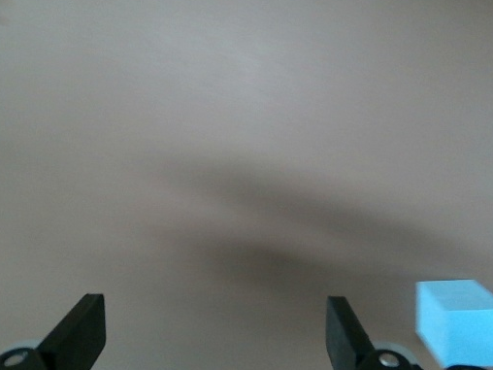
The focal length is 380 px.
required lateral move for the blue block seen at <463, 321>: Right.
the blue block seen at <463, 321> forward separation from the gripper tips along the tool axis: 16.8 cm.
